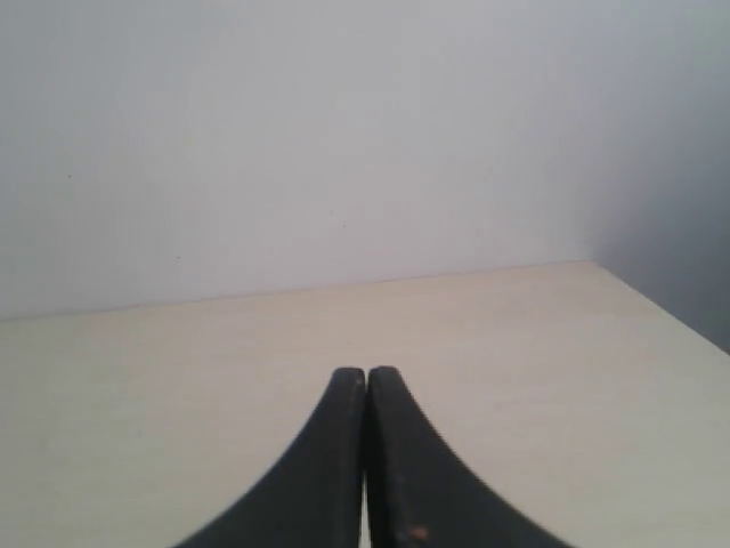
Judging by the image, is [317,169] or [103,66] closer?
[103,66]

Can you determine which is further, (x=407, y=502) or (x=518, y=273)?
(x=518, y=273)

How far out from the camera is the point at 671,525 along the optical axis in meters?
0.365

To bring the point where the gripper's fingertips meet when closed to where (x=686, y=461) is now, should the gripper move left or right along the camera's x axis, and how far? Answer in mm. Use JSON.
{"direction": "right", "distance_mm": 237}

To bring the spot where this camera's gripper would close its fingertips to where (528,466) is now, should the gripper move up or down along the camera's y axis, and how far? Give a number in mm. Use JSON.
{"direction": "down", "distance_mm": 125}

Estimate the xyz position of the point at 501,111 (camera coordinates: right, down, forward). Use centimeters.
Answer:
(15.3, -15.7, 62.7)

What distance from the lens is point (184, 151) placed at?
1.969ft

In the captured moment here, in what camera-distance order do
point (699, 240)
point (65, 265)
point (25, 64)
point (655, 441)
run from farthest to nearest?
point (699, 240) → point (65, 265) → point (25, 64) → point (655, 441)

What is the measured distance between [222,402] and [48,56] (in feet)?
1.198

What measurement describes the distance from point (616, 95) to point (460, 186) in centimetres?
19.8

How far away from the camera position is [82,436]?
0.462m

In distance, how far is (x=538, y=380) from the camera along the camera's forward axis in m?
0.512

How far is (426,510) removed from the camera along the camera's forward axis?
68mm

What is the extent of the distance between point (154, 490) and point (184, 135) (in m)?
0.348

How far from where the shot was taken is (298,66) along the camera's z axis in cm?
57.2

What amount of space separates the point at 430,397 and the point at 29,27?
498 mm

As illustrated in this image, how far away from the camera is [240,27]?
0.549 meters

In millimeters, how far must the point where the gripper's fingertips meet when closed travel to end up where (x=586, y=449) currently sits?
374

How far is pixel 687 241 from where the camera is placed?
0.755m

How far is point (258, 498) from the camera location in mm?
71

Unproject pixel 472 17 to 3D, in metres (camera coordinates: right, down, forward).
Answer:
(0.110, -0.237, 0.572)

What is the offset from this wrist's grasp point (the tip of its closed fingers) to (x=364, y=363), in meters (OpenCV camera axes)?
(0.002, 0.076, 0.426)

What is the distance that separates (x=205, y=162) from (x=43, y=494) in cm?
34.3

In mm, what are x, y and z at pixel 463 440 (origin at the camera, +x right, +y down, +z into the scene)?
(79, 147, 443)

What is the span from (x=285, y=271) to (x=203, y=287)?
10.0cm

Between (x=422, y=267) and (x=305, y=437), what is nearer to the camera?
(x=305, y=437)

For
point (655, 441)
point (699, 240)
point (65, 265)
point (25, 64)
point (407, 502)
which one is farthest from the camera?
point (699, 240)
